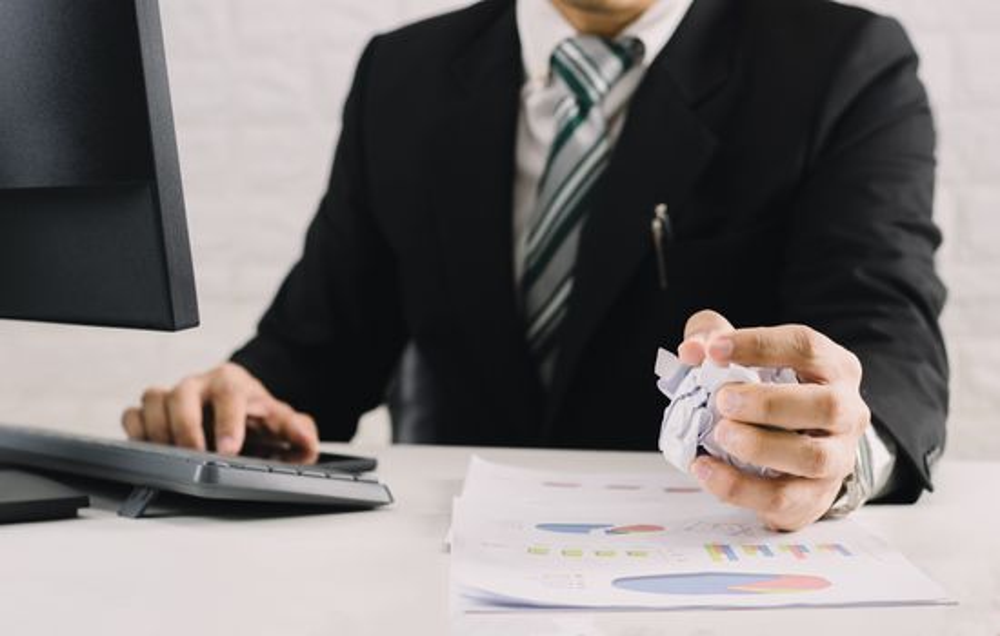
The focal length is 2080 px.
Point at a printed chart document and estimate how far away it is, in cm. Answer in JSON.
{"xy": [651, 549], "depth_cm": 121.1}
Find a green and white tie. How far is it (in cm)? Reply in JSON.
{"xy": [568, 186], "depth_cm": 173.1}
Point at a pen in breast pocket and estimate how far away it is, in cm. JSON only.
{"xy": [660, 240], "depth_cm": 169.4}
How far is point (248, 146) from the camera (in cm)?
235.5
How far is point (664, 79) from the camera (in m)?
1.723
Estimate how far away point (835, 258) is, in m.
1.618
